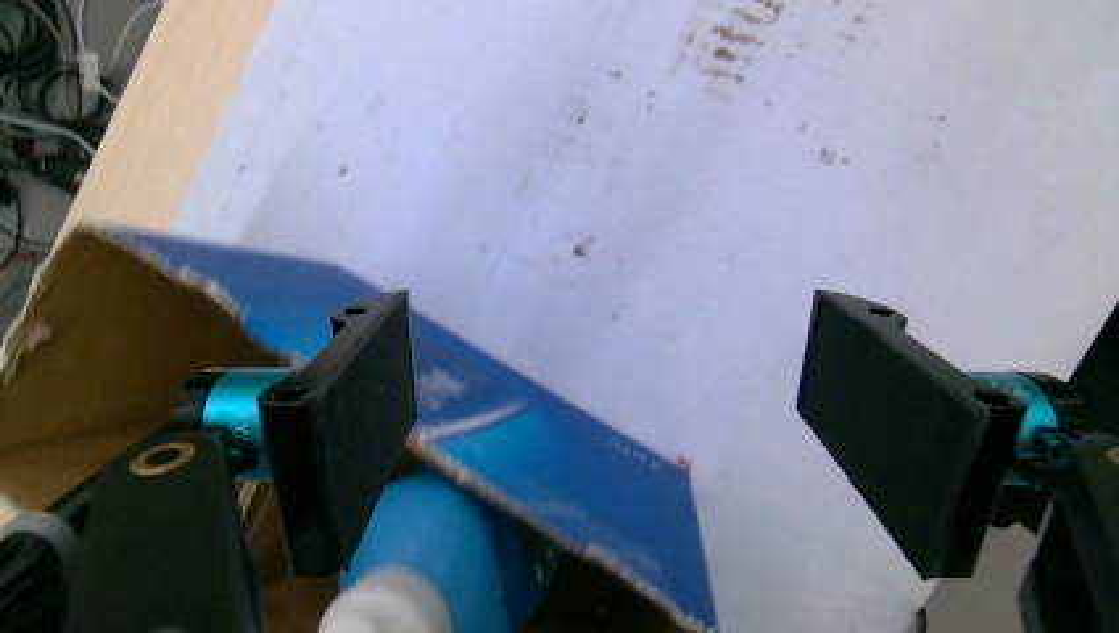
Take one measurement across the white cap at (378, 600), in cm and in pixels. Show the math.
True size ≈ 2.6 cm
Endpoints: (336, 600), (444, 600)
Apparent size = 444 - 336 = 108 px
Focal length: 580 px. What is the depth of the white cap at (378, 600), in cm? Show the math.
Distance = focal length · true size / apparent size = 580 · 2.6 / 108 = 14.0 cm
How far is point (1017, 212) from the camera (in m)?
0.294
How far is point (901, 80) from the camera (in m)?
0.302
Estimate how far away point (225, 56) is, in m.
0.362
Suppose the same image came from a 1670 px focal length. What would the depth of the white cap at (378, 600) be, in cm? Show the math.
Distance = focal length · true size / apparent size = 1670 · 2.6 / 108 = 40.2 cm
